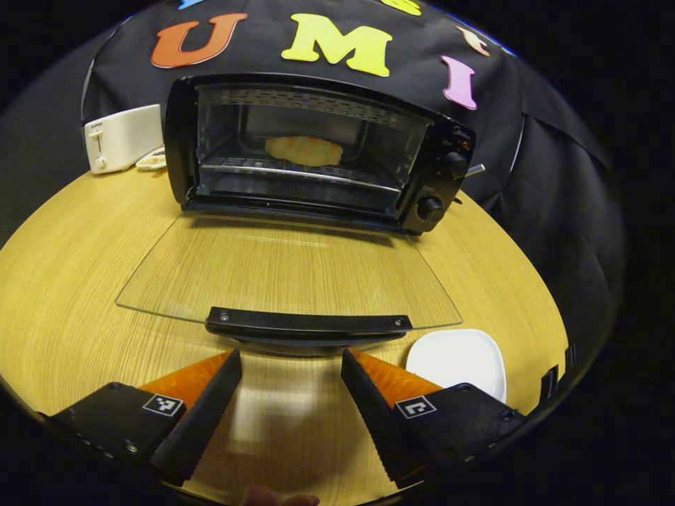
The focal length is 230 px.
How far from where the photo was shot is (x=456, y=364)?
0.522 feet

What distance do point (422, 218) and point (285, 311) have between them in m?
0.199

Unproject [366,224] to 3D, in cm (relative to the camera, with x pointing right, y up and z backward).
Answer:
(3.4, 3.7, -25.5)

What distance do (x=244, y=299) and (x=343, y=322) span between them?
84 millimetres

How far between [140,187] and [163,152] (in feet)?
0.525

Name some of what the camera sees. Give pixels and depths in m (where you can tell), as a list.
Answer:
- black electric oven [307, 151]
- empty white plate [458, 360]: 0.163 m
- white toaster [123, 138]

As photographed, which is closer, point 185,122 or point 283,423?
point 283,423

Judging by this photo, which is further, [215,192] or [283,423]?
[215,192]

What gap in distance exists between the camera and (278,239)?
9.13 inches

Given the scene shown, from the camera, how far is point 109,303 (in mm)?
113

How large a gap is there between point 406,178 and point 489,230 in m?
0.331

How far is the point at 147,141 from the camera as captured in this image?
0.321m

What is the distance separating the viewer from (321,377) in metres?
0.135

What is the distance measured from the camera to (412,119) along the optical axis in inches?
7.54

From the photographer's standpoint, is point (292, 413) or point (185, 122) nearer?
point (292, 413)

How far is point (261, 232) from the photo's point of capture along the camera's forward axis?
0.235 metres

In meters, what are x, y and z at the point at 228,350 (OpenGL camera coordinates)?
(-0.075, -0.079, -0.131)

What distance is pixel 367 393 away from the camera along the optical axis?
0.092 metres
